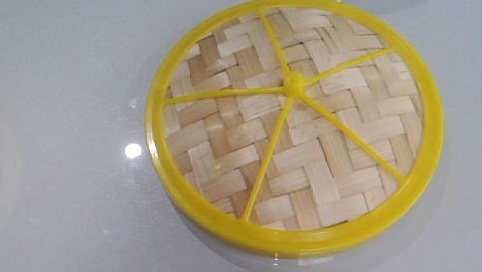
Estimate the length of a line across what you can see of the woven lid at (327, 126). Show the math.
Real size ≈ 21.5 cm
Endpoints: (147, 126), (441, 126)
Size in the image = 441 - 147 = 294 px
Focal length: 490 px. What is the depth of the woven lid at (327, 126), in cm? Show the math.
Depth = focal length × real size / size in the image = 490 × 21.5 / 294 = 35.8 cm
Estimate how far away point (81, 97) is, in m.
0.40
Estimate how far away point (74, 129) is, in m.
0.39
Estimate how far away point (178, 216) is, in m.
0.35
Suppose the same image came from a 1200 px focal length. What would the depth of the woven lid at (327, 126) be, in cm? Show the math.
Depth = focal length × real size / size in the image = 1200 × 21.5 / 294 = 87.8 cm
